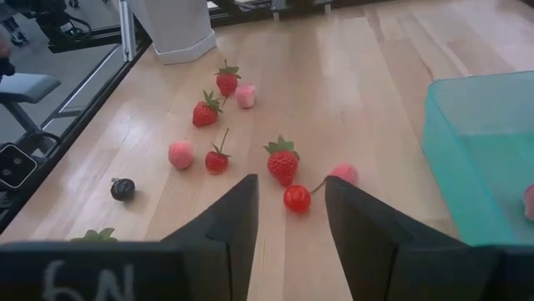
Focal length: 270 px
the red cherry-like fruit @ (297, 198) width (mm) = 24
